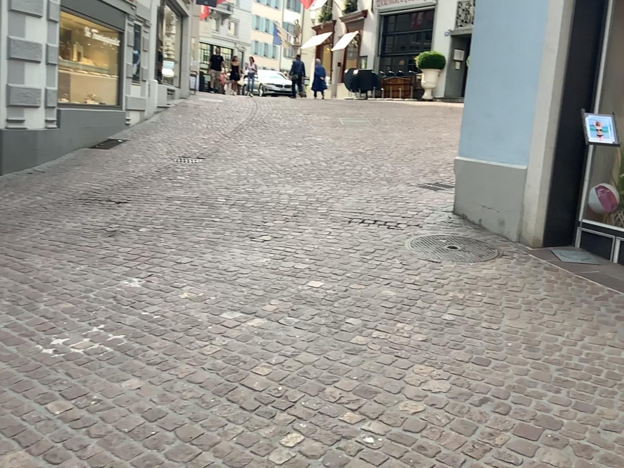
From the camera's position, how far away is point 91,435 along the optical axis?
2.56 meters

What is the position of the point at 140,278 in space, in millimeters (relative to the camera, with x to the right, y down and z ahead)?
(-1174, 302, 4506)

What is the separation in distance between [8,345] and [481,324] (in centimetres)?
256

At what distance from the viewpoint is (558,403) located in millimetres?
2806

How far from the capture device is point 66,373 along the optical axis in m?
3.10

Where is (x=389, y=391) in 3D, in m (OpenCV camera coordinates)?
(0.34, 0.69, 2.89)

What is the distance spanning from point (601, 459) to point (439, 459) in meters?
0.60

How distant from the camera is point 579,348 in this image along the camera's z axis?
135 inches

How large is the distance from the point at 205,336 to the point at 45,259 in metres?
2.04

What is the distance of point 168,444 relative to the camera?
249 cm

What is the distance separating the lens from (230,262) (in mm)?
4826

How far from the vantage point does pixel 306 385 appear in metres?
2.95

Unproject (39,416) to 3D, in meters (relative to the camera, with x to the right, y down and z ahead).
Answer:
(-1.11, 0.74, 2.71)

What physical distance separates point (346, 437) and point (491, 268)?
2657mm

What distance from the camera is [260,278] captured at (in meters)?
4.49

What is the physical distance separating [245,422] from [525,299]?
7.46 ft

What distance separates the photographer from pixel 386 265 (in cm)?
481
